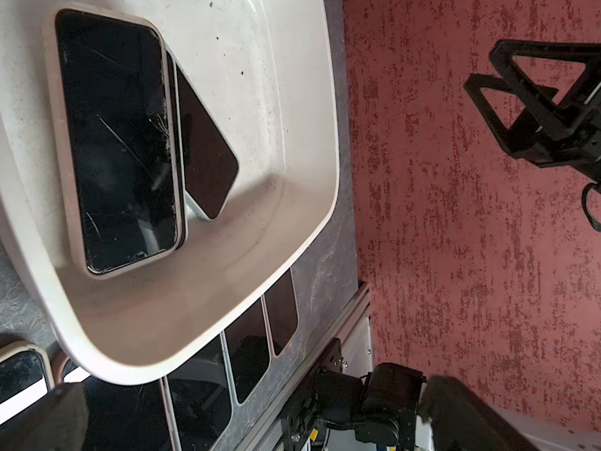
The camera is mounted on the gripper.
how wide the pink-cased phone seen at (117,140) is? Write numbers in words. Three inches
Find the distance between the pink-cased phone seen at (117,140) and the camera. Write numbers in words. Nine inches
